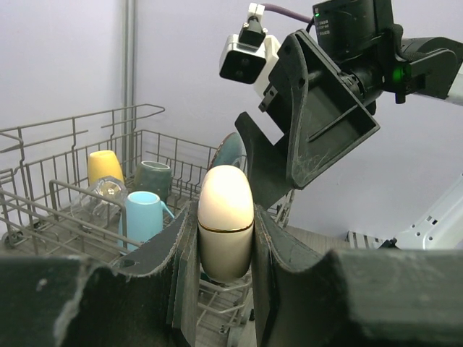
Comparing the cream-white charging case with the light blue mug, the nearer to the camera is the cream-white charging case.
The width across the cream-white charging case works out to 2.1 centimeters.
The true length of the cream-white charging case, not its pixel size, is 4.7 centimeters.
